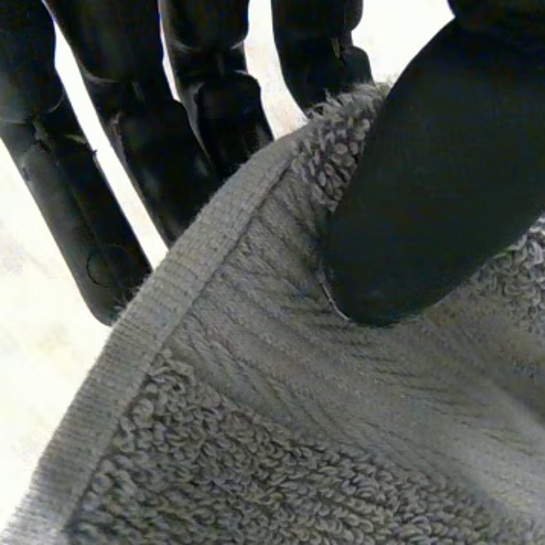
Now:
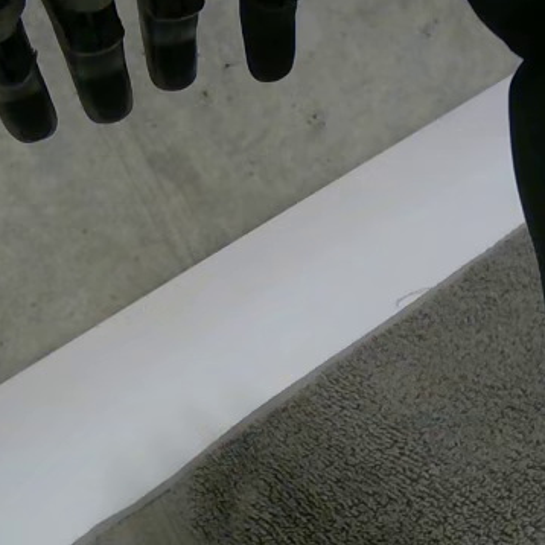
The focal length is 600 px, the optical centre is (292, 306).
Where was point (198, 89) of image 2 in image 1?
hidden
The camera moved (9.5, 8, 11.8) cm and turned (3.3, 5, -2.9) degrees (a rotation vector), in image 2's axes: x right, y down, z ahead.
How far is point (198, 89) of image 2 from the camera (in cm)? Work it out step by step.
In image 1: hidden, so can't triangulate
Depth ≈ 62.0 cm
